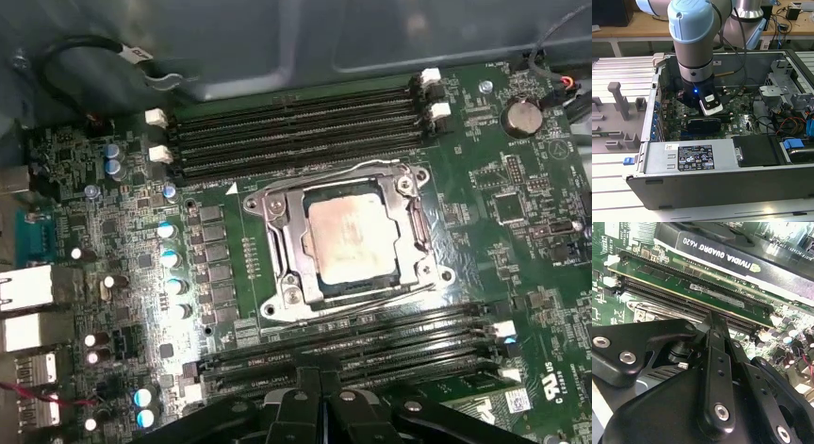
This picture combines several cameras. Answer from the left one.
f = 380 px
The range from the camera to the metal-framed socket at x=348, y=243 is 192 millimeters.
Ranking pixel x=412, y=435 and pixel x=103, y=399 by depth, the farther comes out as pixel x=103, y=399.
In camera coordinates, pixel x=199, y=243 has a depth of 196 millimeters.
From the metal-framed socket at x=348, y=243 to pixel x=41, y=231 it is 156 millimeters.
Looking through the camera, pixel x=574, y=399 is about 190 millimeters away.
